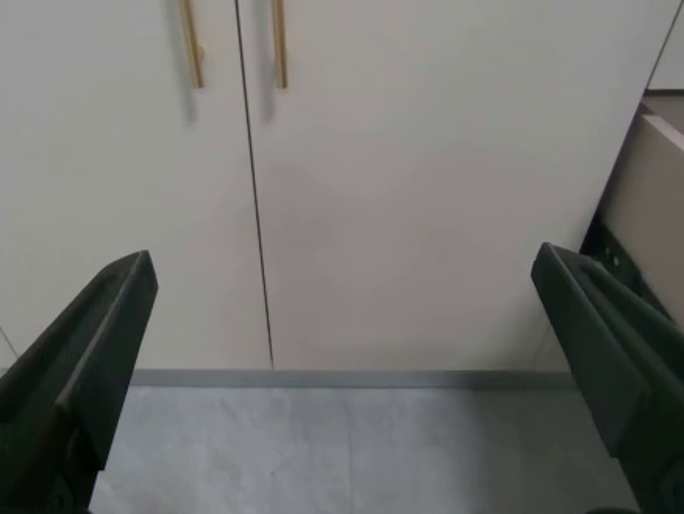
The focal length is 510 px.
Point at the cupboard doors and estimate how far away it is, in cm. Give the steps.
Position in the image: (280, 172)
Edge pixels: (256, 184), (603, 184)
Size in pixels = 603 - 256 = 347 px
Actual size ≈ 40.3 cm
Distance = focal length × actual size / size in pixels = 510 × 40.3 / 347 = 59.2 cm
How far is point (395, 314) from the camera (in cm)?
73.2
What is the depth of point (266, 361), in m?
0.804
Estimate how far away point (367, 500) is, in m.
0.770
